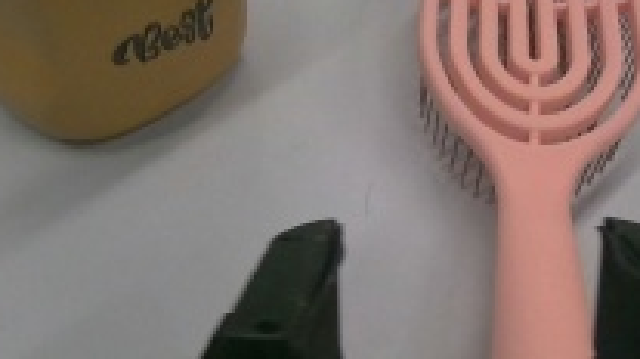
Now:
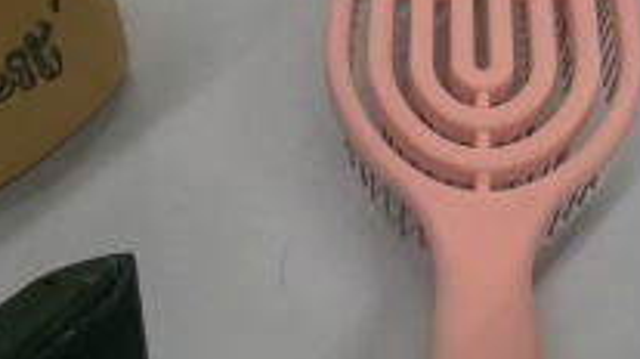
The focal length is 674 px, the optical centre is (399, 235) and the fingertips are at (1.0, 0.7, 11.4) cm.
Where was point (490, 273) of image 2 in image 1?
[541, 204]
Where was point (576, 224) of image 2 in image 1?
[596, 190]
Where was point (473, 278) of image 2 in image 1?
[529, 207]
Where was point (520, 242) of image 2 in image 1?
[562, 184]
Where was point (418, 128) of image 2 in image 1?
[487, 96]
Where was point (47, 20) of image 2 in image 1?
out of view
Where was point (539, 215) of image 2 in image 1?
[575, 165]
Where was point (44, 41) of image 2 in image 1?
[207, 8]
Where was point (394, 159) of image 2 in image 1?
[469, 116]
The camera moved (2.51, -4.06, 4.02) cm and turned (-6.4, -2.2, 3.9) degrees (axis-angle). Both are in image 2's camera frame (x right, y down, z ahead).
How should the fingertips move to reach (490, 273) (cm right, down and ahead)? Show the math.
In image 1: (541, 204)
Lens distortion: small
Without the rotation = (541, 204) rotated by (6.4, 2.2, -3.9) degrees = (565, 117)
Parallax in y = 117 - 273 = -156 px
Pixels from centre = 117 - 235 = -118 px
Depth = (focal length · move down - pixels from centre · move ahead) / parallax = (674 · (-4.06) - (-118) · 4.02) / (-156) = (-2736.44 - (-474.36)) / (-156) = -2262.08 / (-156) = 14.5 cm
Right of the camera = (x - centre x) · depth / focal length = (490 - 399) · 14.5 / 674 = 2.0 cm
Down from the camera = (y - centre y) · depth / focal length = (273 - 235) · 14.5 / 674 = 0.8 cm
Offset = (right, down, depth) - fingertips = (2.0, 0.8, 14.5) - (1.0, 0.7, 11.4) = (1.0, 0.1, 3.1) cm
Between the fingers? no
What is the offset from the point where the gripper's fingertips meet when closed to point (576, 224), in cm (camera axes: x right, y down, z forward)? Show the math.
In image 1: (596, 190)
Lens distortion: small
Without the rotation = (596, 190) rotated by (6.4, 2.2, -3.9) degrees = (621, 98)
Parallax in y = 98 - 224 = -126 px
Pixels from centre = 98 - 235 = -137 px
Depth = (focal length · move down - pixels from centre · move ahead) / parallax = (674 · (-4.06) - (-137) · 4.02) / (-126) = (-2736.44 - (-550.74)) / (-126) = -2185.7 / (-126) = 17.3 cm
Right of the camera = (x - centre x) · depth / focal length = (576 - 399) · 17.3 / 674 = 4.5 cm
Down from the camera = (y - centre y) · depth / focal length = (224 - 235) · 17.3 / 674 = -0.3 cm
Offset = (right, down, depth) - fingertips = (4.5, -0.3, 17.3) - (1.0, 0.7, 11.4) = (3.5, -1.0, 5.9) cm
Between the fingers? no
